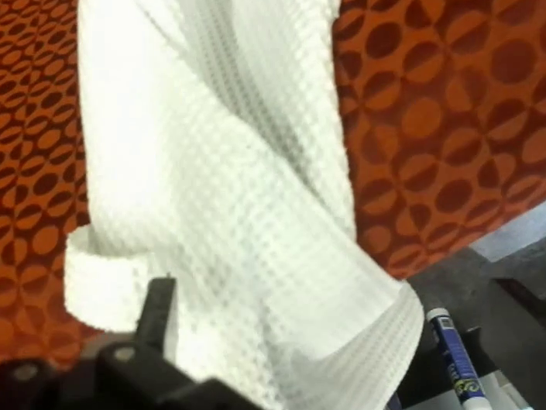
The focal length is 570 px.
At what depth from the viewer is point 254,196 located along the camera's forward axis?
18.0 centimetres

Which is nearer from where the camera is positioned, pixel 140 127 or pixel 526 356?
pixel 526 356

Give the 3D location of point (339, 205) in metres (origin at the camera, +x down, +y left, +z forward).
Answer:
(0.000, -0.021, 0.187)

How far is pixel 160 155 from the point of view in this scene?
7.38 inches

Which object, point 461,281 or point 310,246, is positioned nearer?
point 310,246

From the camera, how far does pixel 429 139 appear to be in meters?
0.19

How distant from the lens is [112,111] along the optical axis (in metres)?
0.19

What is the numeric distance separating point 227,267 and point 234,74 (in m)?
0.07

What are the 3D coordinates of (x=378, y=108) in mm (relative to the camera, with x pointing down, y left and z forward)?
(-31, -34, 189)

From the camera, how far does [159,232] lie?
18.6 cm

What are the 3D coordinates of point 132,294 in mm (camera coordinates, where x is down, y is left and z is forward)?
(29, 46, 182)

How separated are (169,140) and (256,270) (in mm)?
52

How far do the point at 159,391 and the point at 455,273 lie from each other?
5.804 ft

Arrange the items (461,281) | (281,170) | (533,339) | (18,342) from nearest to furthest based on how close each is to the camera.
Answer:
(533,339) < (281,170) < (18,342) < (461,281)

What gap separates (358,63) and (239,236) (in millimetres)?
69

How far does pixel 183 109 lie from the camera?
18.5 centimetres

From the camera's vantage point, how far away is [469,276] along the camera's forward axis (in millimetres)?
1769

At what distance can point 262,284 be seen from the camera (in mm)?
181

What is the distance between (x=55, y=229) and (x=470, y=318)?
1.84m

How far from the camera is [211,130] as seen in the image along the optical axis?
182mm

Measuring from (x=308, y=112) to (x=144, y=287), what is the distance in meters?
0.08

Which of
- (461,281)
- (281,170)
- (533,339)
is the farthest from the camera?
(461,281)
